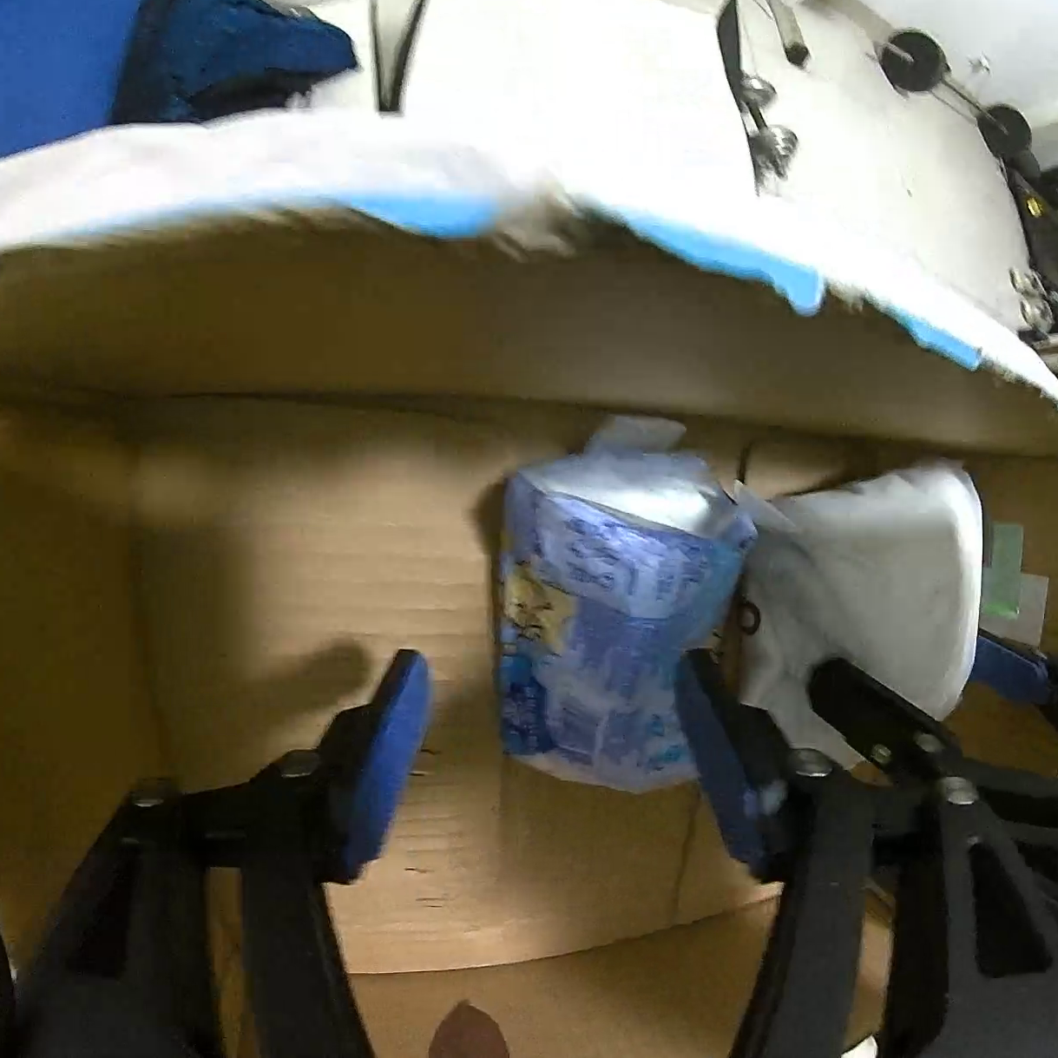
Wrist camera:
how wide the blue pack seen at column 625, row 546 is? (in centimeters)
Around 6.4 centimeters, I'd say.

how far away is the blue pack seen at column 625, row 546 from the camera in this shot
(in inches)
4.9 inches or so.

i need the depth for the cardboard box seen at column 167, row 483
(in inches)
Roughly 5.0 inches.

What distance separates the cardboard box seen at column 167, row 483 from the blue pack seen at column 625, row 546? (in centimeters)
Straight line: 13.2 centimeters.

